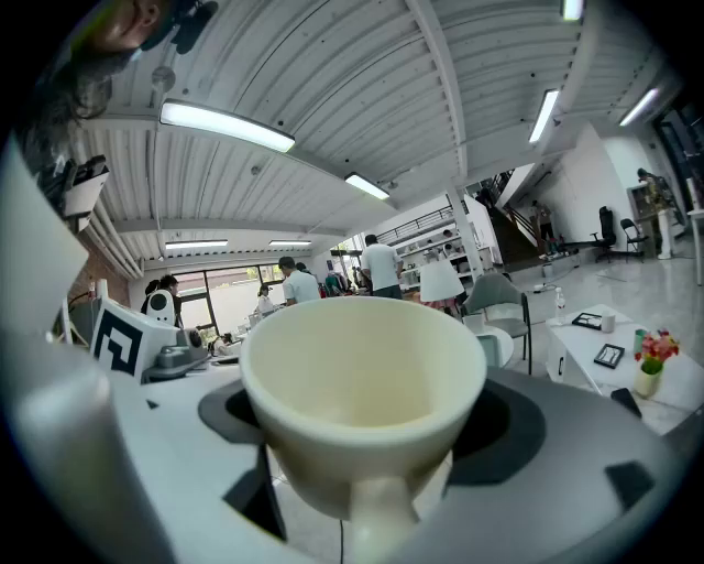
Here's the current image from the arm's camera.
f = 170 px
What is the distance between the camera and the surface at (413,283)? No need to be exact. -> 4.1 meters
camera to the surface at (220,312) distance pls
No need to be exact. -> 3.8 meters
Find out if the surface at (470,201) is farther than 9 meters from the camera -> No
So how far is the surface at (220,312) from the surface at (503,268)? No need to be exact. -> 8.2 meters
